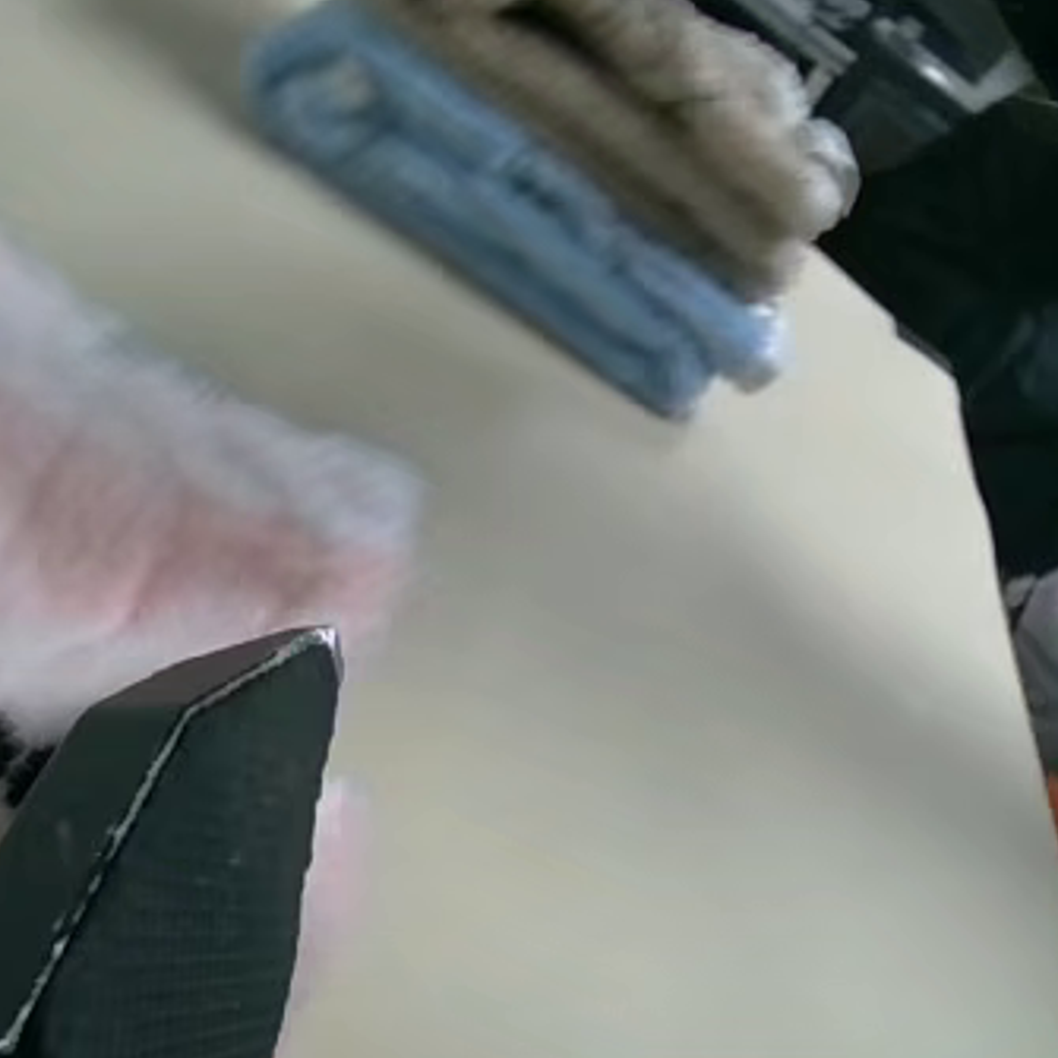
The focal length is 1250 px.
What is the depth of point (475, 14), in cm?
31.4
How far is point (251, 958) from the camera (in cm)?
8.2
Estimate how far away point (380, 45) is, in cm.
31.7
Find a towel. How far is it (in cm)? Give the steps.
Position in the image: (345, 96)
Edges: (269, 38), (745, 388)
Size in the image = sqrt((745 - 269)**2 + (388 - 38)**2) = 591 px
Actual size ~ 15.7 cm
Depth = focal length * actual size / size in the image = 1250 * 15.7 / 591 = 33.2 cm
